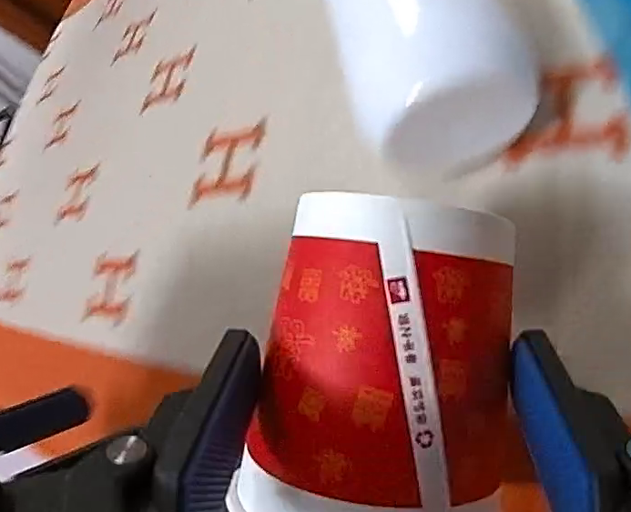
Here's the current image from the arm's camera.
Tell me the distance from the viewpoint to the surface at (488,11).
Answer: 0.161 metres
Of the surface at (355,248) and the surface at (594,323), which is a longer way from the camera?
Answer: The surface at (594,323)
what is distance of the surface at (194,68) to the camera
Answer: 0.347 metres
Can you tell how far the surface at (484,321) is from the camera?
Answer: 0.110 metres
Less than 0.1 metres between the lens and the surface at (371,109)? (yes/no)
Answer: No
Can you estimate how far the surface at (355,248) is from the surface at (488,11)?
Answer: 0.104 metres
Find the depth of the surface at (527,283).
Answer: 0.170 metres
